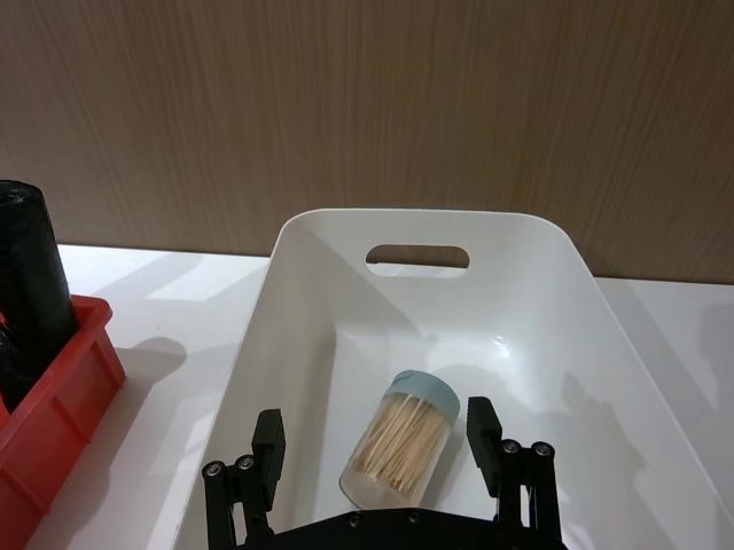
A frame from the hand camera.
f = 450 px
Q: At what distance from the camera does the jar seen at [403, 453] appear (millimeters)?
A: 256 millimeters
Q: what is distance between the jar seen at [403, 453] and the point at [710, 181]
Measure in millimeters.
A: 349 millimeters
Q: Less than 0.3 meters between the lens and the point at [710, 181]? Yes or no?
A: no
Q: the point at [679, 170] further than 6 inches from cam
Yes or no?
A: yes
